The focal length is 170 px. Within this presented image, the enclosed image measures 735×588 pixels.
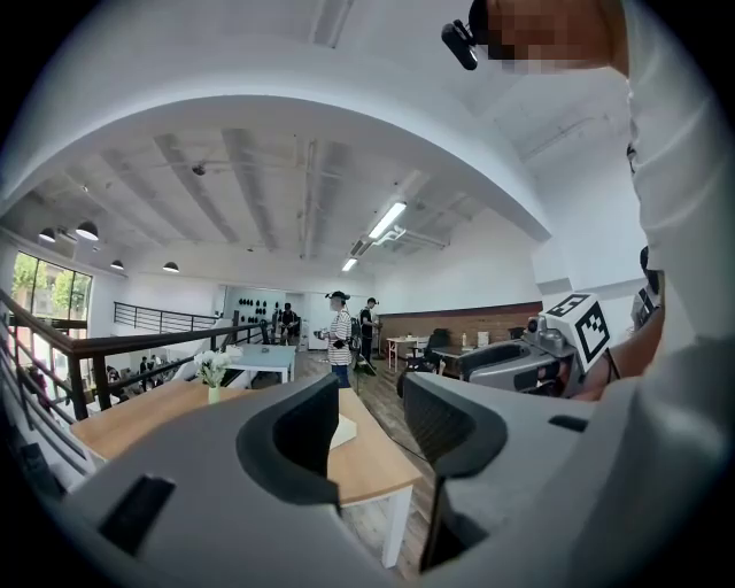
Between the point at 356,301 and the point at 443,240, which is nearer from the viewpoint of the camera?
the point at 443,240

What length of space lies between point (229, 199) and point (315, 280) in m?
3.667

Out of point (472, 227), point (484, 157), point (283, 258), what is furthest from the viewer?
point (283, 258)

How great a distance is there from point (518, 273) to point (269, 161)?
14.301 feet

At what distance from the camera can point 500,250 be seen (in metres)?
2.454

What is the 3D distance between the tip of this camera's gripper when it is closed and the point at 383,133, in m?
1.092

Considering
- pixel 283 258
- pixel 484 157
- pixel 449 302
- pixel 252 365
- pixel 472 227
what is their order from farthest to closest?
pixel 283 258
pixel 449 302
pixel 472 227
pixel 252 365
pixel 484 157

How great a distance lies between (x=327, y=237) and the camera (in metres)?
4.810

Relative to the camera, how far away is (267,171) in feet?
8.121

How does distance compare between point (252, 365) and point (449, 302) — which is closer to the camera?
point (252, 365)

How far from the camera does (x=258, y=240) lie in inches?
207.66

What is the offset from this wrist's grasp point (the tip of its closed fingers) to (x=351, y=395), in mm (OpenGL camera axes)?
(-118, -596, -860)

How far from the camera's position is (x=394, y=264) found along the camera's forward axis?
18.953ft

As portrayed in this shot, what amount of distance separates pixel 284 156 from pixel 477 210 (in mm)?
3491

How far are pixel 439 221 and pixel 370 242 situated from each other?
1544mm

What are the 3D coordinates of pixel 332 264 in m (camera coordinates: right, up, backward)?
(-1.379, 0.957, -6.268)

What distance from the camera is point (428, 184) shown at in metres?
2.443

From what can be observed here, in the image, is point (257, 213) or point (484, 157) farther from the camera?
point (257, 213)

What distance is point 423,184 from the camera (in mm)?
2409

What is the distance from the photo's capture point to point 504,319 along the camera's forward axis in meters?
2.360

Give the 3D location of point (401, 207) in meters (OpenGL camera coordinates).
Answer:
(0.483, 1.279, -2.485)

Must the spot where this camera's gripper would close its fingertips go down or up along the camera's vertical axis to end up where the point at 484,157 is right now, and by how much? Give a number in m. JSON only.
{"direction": "up", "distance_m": 1.076}

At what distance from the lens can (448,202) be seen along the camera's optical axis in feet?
8.951

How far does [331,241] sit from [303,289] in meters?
2.026

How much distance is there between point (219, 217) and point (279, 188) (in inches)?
102.14

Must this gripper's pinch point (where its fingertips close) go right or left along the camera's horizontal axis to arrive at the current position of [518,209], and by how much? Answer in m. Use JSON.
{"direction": "right", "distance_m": 1.323}

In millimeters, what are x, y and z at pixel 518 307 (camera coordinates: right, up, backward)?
(2254, -254, -2152)
